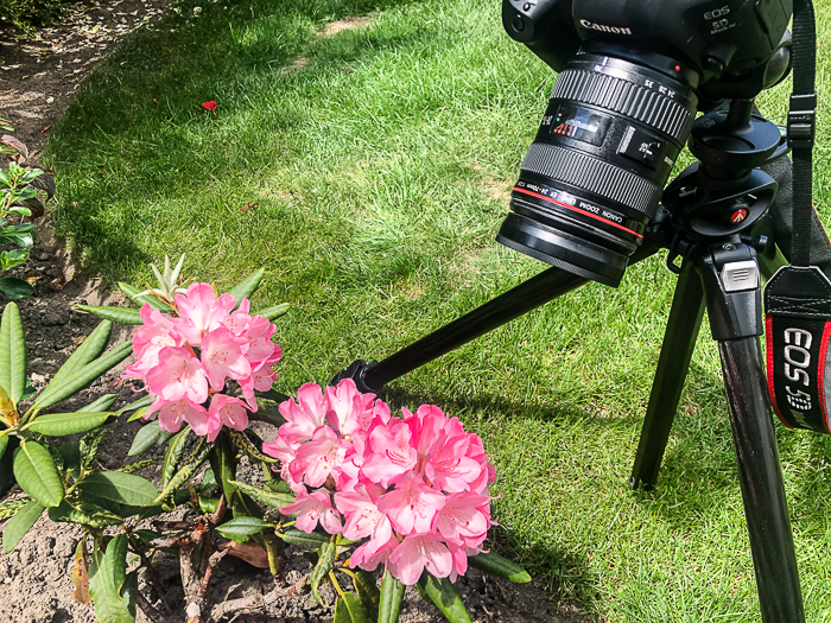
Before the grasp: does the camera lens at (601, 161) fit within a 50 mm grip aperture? No.
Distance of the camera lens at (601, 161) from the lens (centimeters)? The camera lens at (601, 161) sits about 51.8 cm away.
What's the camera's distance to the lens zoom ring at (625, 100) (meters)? The camera is 0.511 m from the lens zoom ring at (625, 100).
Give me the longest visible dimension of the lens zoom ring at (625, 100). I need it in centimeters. Around 8.2 cm long.
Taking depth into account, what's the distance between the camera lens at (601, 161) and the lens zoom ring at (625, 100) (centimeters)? They're about 3.7 cm apart.
